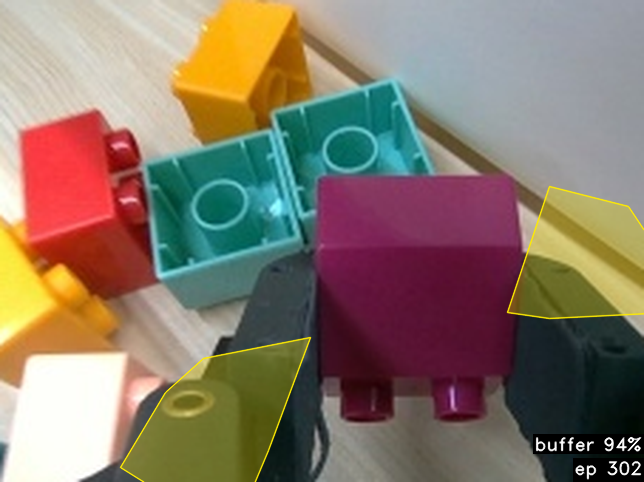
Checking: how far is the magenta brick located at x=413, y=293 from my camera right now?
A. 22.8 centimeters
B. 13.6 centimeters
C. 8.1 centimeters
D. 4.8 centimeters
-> C
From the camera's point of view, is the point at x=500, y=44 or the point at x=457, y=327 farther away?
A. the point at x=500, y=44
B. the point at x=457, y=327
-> A
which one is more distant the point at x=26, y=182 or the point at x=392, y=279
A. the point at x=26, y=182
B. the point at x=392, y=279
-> A
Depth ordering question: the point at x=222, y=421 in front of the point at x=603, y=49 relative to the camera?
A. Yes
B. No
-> A
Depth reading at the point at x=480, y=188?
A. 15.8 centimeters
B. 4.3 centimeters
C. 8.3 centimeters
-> C
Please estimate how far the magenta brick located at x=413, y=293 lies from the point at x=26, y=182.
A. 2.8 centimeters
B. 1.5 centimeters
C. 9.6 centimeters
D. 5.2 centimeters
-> C
